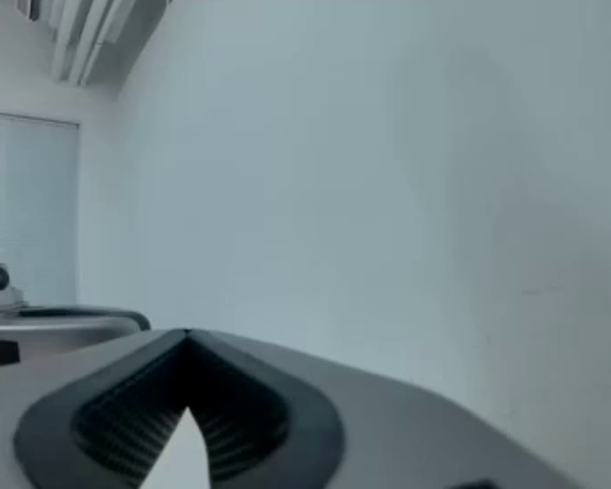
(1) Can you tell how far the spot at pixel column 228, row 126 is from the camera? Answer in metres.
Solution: 0.784 m
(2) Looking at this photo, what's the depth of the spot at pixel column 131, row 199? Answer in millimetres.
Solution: 1315 mm
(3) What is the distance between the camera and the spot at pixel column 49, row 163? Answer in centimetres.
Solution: 123.5 cm
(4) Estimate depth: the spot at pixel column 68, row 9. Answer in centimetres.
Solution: 74.6 cm
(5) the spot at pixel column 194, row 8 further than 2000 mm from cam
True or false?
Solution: false
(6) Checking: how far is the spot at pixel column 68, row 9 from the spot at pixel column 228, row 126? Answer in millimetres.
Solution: 1337 mm
